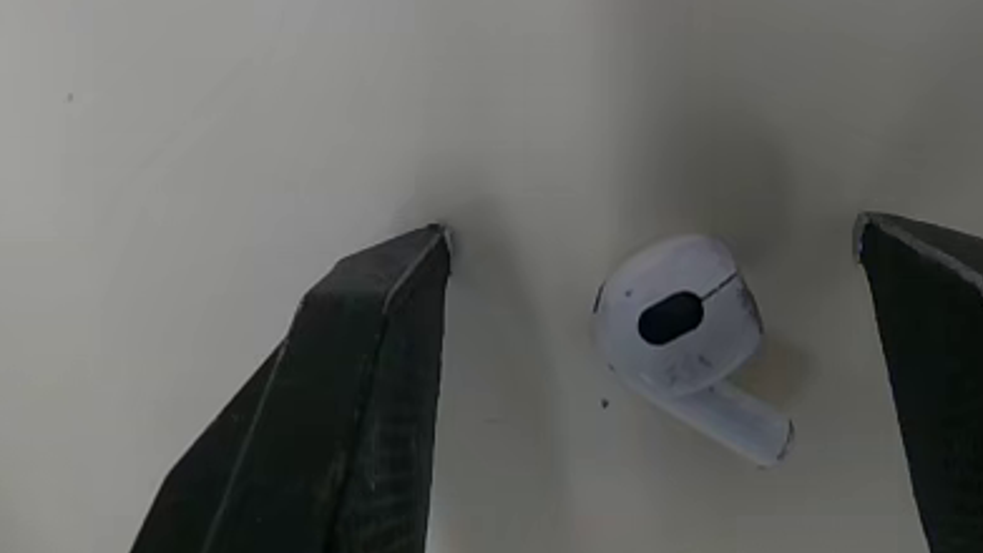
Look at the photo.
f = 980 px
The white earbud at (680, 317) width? Approx. 0.014 m
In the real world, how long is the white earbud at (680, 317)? Approx. 0.024 m
